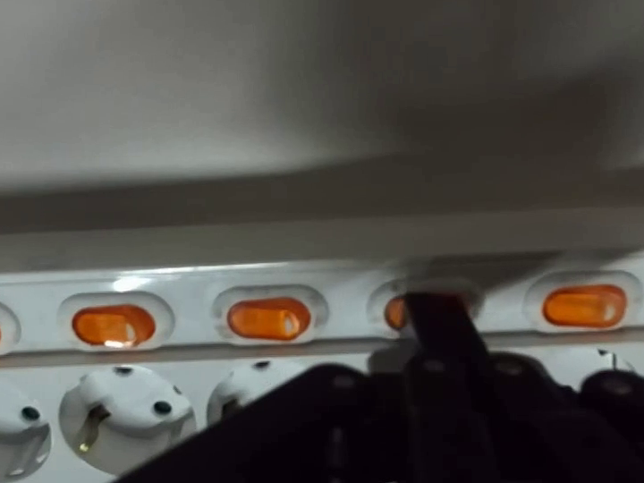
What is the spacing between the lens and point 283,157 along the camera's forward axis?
7.65 inches

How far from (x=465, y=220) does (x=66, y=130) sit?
11.8cm

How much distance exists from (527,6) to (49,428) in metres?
0.187

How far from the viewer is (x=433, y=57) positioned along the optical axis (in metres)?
0.184

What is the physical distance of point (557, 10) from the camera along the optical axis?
7.09 inches

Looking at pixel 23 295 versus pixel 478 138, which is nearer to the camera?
pixel 23 295

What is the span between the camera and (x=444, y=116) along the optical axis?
0.625 feet

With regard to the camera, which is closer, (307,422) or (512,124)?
(307,422)

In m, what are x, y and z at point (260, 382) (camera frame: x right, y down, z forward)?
(-0.018, 0.042, 0.193)

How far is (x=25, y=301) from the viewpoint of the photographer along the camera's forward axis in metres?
0.171

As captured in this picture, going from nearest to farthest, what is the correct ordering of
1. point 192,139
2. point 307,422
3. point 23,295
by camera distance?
1. point 307,422
2. point 23,295
3. point 192,139

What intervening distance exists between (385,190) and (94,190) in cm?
8.8

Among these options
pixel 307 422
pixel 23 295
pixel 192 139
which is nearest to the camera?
pixel 307 422

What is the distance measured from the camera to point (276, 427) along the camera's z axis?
105 millimetres

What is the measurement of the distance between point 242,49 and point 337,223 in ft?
0.180

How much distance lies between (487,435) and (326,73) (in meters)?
0.118

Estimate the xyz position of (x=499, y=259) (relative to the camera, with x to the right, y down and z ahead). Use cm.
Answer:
(4.5, 0.5, 16.8)

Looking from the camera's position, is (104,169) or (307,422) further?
(104,169)

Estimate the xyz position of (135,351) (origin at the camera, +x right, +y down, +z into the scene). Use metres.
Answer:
(-0.051, 0.030, 0.178)

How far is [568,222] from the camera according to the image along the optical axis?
18.4 centimetres

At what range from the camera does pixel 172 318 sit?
17.4cm

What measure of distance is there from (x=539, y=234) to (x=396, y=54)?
63 millimetres

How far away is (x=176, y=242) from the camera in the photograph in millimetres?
182
